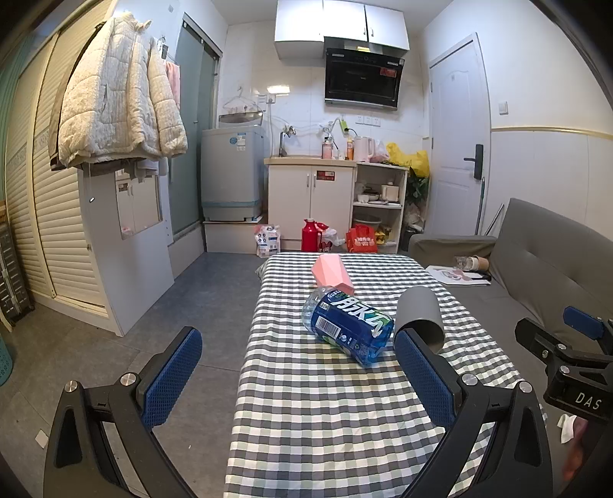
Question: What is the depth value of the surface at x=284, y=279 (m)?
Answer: 0.48 metres

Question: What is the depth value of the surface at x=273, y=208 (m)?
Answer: 1.95 metres

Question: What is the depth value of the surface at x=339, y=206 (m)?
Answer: 1.90 metres

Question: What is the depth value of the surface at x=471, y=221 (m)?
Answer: 1.33 metres

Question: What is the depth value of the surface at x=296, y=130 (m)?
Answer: 2.03 metres

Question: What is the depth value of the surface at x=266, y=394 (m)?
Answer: 0.23 metres

